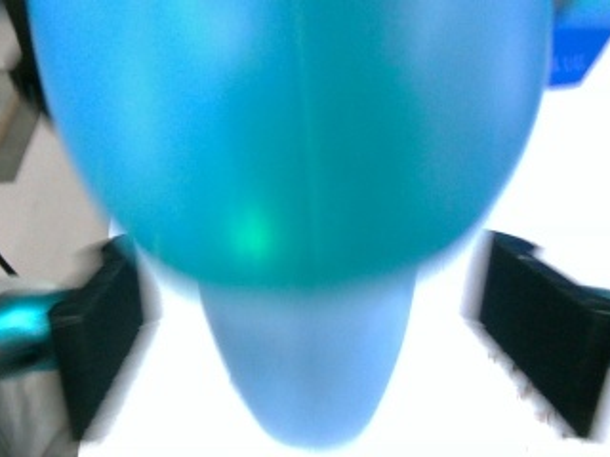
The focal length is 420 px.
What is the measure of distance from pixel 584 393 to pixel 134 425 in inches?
8.44

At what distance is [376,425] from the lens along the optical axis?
0.22 metres

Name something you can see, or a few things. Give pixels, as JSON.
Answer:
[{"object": "blurred bottle", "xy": [292, 143]}]

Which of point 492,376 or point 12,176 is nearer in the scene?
point 492,376

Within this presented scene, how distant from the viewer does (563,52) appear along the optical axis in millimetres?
369

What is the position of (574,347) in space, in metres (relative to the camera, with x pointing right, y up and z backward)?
(0.043, -0.019, -0.070)

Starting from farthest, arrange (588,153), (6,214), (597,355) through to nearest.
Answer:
(6,214) > (588,153) > (597,355)

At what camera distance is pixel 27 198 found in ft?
3.99

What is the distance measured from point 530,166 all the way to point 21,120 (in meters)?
1.69

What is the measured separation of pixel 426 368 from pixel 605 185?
19.7cm

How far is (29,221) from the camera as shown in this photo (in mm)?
1162

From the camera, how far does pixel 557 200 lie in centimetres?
30.4

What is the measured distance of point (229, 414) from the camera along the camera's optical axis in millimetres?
220

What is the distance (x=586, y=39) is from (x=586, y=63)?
0.066 feet

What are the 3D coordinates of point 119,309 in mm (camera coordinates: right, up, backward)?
(-37, -16, -79)

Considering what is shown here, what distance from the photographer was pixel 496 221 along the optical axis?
0.963 ft

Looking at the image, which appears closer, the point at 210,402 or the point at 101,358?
the point at 101,358

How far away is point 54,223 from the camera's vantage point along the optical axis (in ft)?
3.77
